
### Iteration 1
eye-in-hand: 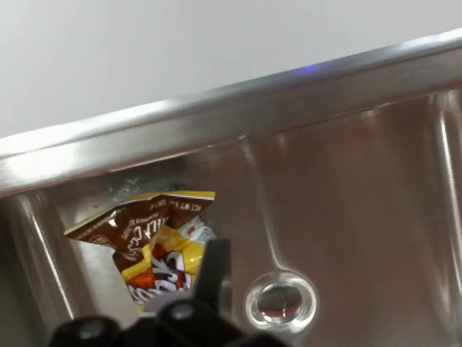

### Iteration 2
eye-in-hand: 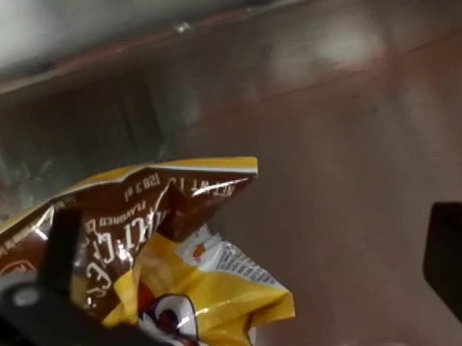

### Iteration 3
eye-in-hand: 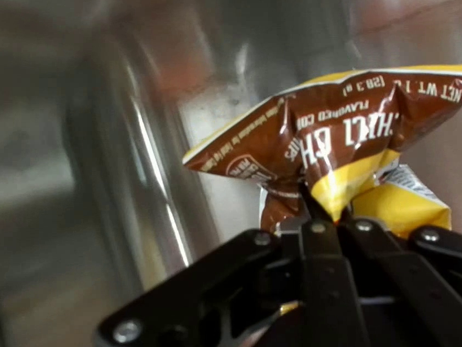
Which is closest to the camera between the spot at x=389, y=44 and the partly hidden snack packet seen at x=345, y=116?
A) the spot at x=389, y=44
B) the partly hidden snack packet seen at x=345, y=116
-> B
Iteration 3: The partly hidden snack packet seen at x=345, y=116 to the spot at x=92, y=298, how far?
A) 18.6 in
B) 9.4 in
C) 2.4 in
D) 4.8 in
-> D
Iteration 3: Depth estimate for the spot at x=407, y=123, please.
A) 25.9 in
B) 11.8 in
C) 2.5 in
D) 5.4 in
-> D
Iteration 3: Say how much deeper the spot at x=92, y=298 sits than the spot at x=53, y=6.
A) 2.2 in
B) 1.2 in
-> B
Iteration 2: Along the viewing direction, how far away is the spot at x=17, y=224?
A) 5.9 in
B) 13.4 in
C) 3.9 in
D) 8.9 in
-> D
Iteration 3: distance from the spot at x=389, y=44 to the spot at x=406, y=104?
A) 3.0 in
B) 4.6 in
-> A
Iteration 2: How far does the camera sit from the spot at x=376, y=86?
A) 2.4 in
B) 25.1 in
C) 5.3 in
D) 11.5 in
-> D
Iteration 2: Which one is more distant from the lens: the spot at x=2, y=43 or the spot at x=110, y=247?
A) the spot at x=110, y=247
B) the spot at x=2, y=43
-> A
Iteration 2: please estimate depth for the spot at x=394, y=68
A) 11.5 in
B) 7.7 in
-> A
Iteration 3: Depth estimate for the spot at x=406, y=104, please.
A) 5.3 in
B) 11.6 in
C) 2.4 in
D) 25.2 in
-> A
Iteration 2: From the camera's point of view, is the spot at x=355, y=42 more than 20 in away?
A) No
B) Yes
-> A
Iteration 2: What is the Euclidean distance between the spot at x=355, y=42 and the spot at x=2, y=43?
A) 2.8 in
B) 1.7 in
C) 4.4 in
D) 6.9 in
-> D
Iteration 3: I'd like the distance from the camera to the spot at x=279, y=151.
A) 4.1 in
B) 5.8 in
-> B
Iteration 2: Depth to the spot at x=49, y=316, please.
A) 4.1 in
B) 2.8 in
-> A
